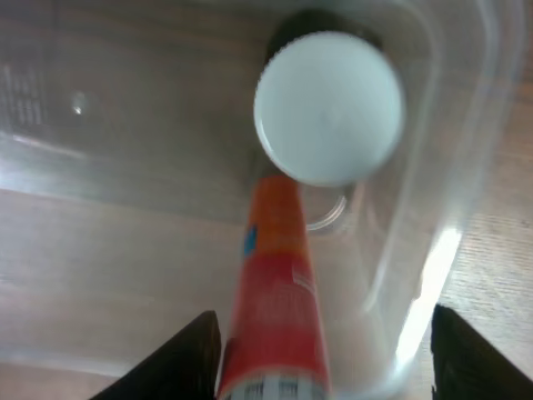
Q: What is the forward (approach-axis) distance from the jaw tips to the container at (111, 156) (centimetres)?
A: Something like 11.3 centimetres.
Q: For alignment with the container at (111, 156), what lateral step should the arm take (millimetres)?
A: Looks like 109 millimetres left.
